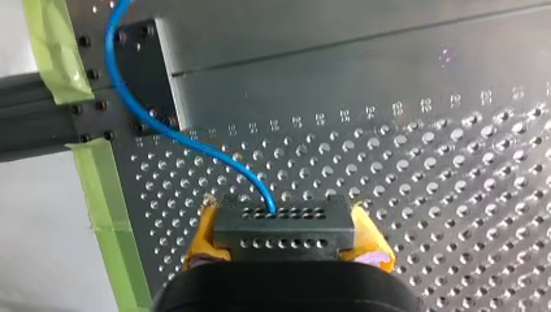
Operator: How much distance separates the camera from pixel 159,143?
Robot: 371 mm
Operator: quick q: the dark grey connector block at 283,228 under 180 mm from the cam? (yes/no)
Robot: yes
Operator: How big is the depth gap between pixel 52,287 and pixel 384,100?
Robot: 179 mm
Operator: How far does the dark grey connector block at 283,228 sit from pixel 299,246?
Robot: 7 mm
Operator: What's the camera's distance to pixel 398,263?
Robot: 330 mm
Operator: How much further from the lens than pixel 350,81 is pixel 105,129?
Robot: 84 mm
Operator: How far into the scene is pixel 299,246, counting from the camera?
Robot: 109 mm
Operator: how far away is pixel 159,143 from pixel 52,287
Robot: 256 mm
